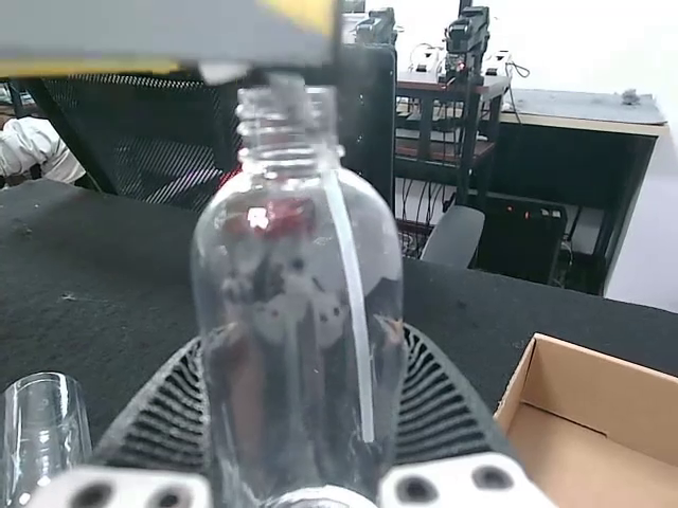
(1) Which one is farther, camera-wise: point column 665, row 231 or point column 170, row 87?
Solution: Point column 665, row 231
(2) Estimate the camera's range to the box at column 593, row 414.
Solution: Roughly 0.263 m
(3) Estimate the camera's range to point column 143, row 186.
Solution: Roughly 0.588 m
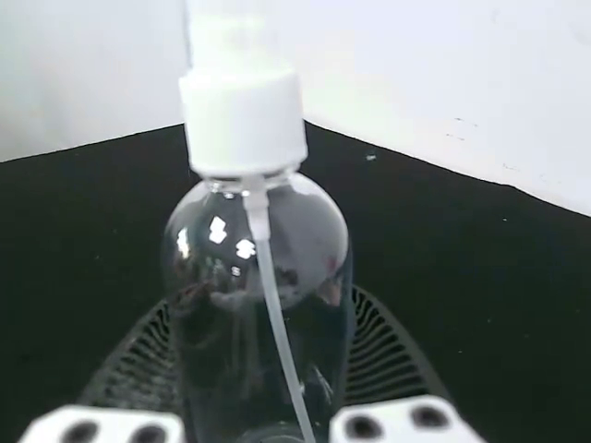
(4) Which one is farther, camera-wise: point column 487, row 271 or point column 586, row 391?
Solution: Point column 487, row 271
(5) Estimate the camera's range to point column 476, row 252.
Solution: Roughly 0.244 m
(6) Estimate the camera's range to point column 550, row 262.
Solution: Roughly 0.232 m
